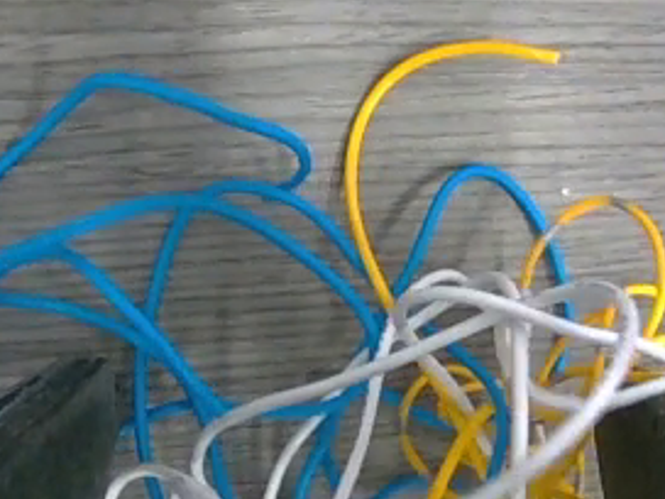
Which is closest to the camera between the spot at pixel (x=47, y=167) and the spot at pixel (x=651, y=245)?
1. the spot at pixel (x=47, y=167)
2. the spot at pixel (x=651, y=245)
1. the spot at pixel (x=47, y=167)
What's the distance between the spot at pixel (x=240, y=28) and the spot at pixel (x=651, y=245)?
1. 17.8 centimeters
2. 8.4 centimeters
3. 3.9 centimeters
2. 8.4 centimeters
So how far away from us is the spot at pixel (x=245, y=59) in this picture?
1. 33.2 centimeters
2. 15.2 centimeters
2. 15.2 centimeters
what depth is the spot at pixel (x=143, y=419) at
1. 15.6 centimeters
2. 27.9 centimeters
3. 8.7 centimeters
1. 15.6 centimeters
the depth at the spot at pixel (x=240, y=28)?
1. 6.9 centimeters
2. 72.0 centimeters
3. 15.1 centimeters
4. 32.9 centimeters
3. 15.1 centimeters
